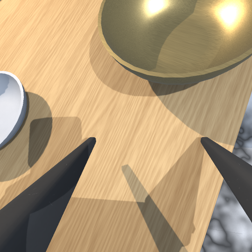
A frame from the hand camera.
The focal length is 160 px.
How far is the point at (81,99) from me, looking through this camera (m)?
0.173 m
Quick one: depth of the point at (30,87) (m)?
0.201 m
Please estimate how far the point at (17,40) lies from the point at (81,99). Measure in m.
0.152 m
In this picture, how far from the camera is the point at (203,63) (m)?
0.140 m
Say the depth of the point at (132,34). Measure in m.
0.163 m
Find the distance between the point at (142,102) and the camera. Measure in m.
0.152 m
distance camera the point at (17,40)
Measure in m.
0.237 m
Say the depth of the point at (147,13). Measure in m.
0.167 m
